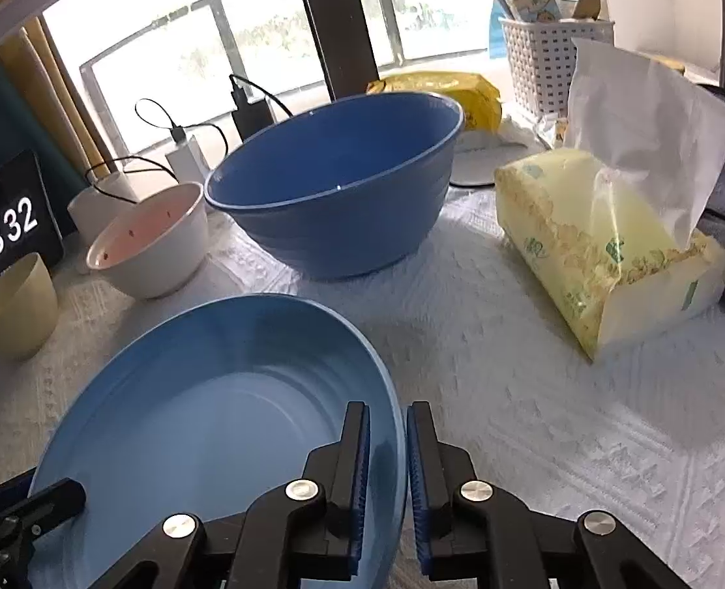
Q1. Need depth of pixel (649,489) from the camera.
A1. 11.6 centimetres

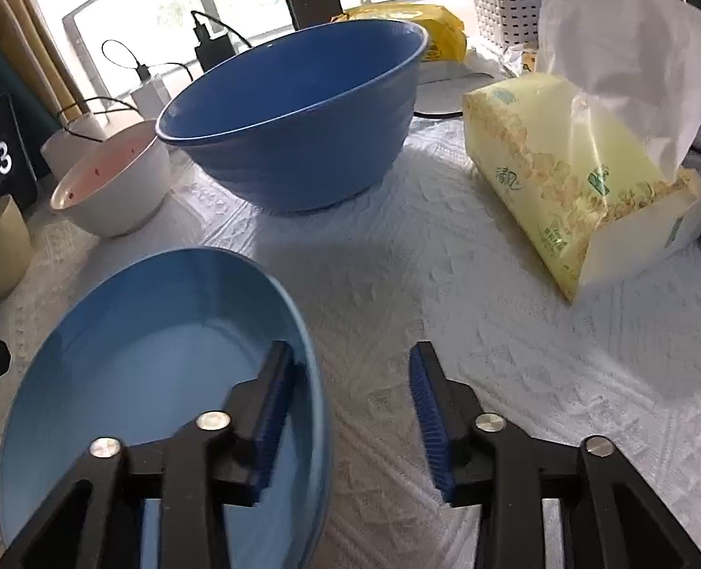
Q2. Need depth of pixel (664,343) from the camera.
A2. 11.8 centimetres

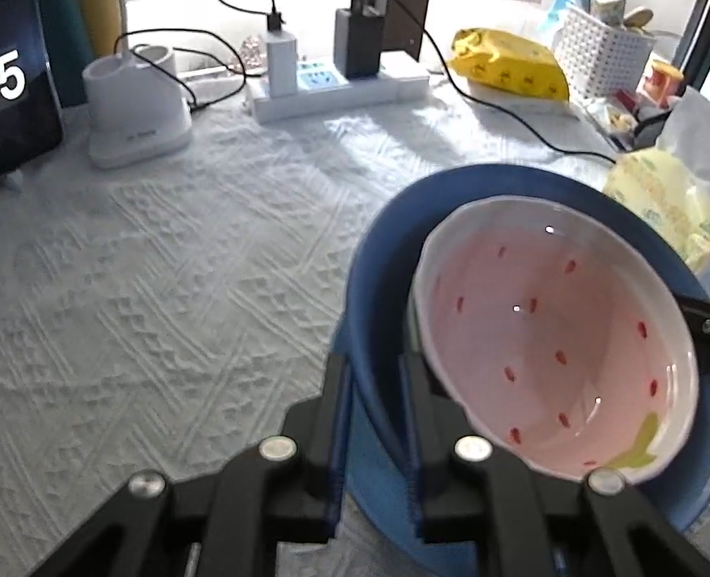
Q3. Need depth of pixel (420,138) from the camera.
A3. 37.7 centimetres

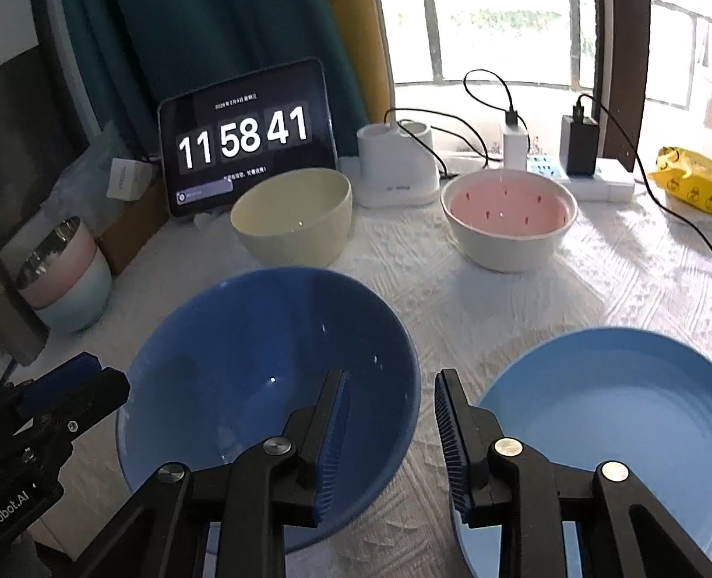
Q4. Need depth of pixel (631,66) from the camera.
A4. 32.3 centimetres

